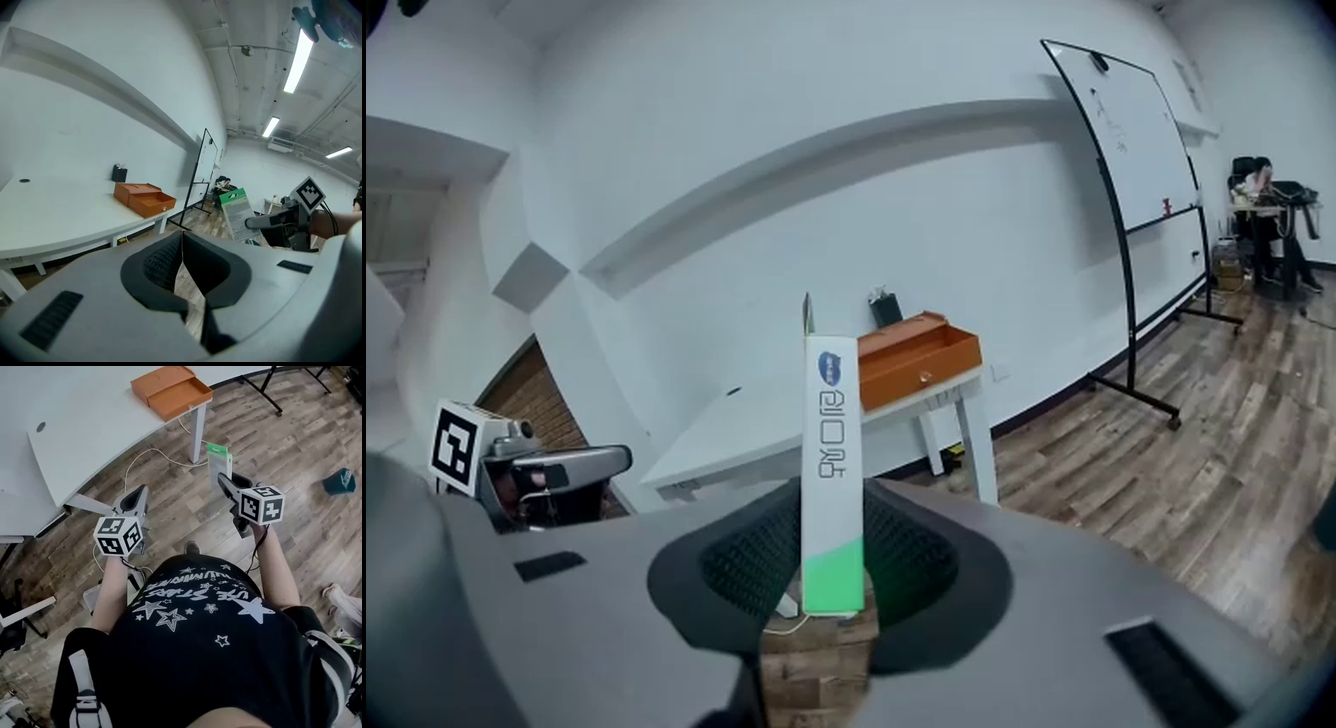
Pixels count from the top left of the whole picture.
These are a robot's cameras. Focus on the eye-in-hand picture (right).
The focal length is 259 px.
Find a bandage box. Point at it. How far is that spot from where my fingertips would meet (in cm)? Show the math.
Where the fingertips would meet: at (814, 469), depth: about 10.7 cm
Bandage box: at (831, 466), depth: about 9.6 cm
Ahead = object depth - fingertip depth = 9.6 - 10.7 = -1.1 cm
Right of the fingertips: about 0.8 cm
Down from the fingertips: about -0.7 cm
Total distance = sqrt(ahead^2 + right^2 + down^2) = sqrt((-1.1)^2 + 0.8^2 + (-0.7)^2) = 1.5 cm
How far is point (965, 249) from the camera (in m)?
1.05
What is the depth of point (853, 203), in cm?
99.1
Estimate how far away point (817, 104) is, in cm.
75.2
